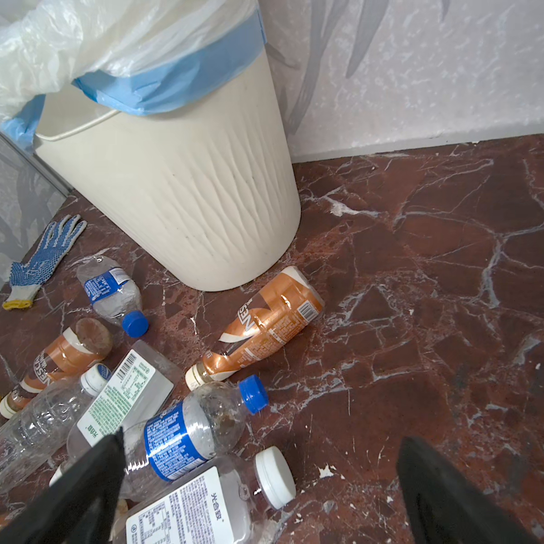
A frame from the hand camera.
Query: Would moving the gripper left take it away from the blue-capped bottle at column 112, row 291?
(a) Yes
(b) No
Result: b
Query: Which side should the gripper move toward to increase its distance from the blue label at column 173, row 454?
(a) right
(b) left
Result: a
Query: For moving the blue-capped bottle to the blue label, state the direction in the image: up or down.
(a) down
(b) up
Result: a
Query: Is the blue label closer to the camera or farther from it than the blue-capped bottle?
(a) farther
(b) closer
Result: b
